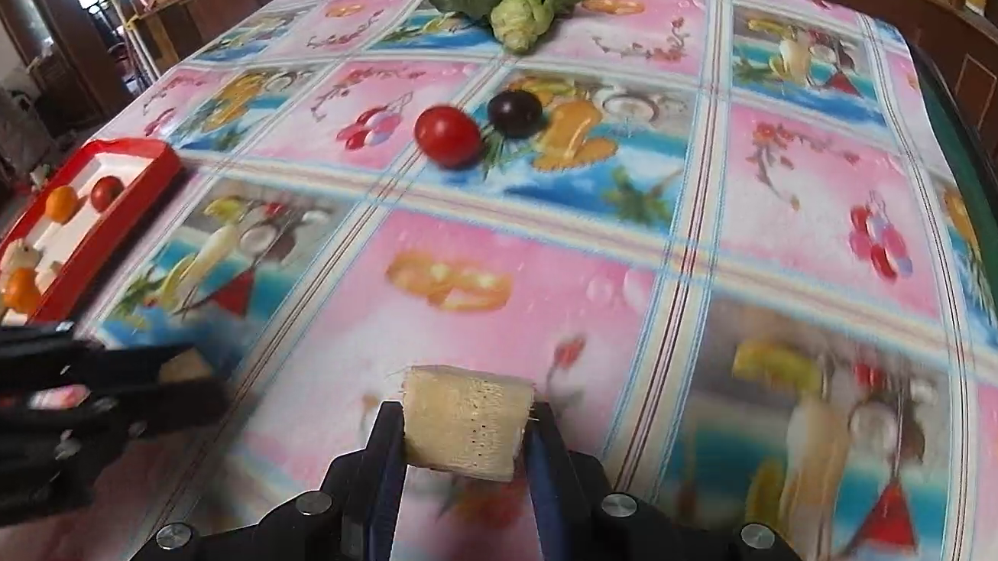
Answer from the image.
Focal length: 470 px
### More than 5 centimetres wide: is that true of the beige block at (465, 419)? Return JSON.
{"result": false}

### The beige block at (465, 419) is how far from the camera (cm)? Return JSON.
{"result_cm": 10.3}

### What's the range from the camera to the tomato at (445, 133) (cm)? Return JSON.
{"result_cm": 21.1}

